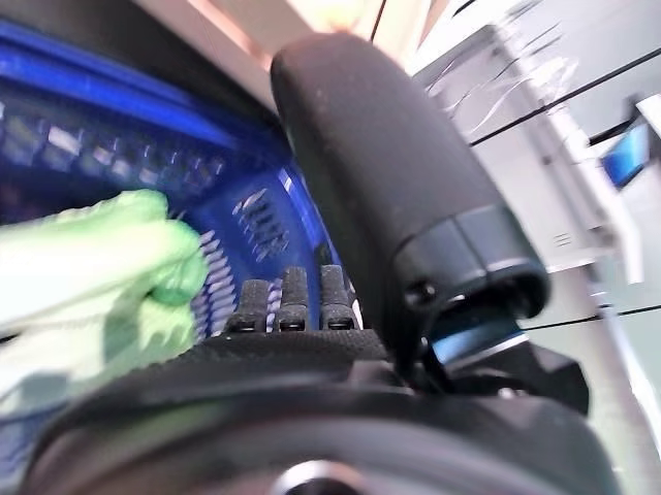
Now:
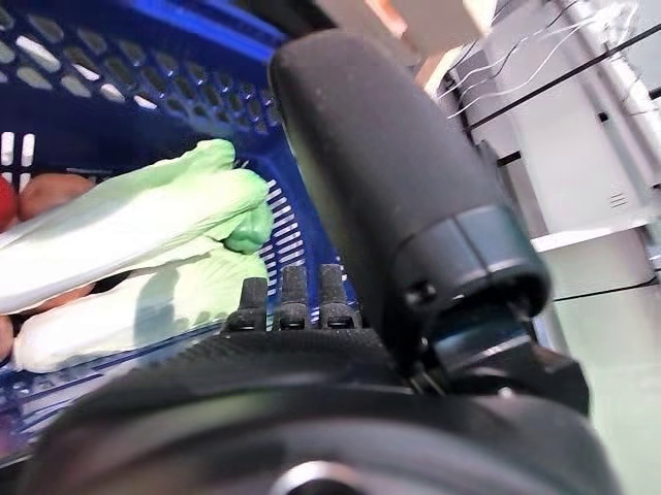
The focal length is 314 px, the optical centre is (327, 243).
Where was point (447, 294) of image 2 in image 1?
on the gripper
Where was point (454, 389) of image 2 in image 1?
on the gripper
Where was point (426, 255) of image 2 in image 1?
on the gripper
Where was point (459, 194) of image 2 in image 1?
on the gripper
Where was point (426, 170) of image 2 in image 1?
on the gripper
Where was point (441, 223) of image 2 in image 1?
on the gripper
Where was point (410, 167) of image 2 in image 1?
on the gripper
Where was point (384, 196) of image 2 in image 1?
on the gripper
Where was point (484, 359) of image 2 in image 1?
on the gripper
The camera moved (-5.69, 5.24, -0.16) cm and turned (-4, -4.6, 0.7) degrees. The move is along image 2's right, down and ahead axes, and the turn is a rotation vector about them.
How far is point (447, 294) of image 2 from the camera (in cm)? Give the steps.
In image 1: it moves with the camera, so can't triangulate
Estimated depth ≈ 5.1 cm
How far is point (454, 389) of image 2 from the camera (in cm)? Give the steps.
In image 1: it moves with the camera, so can't triangulate
Estimated depth ≈ 5.5 cm
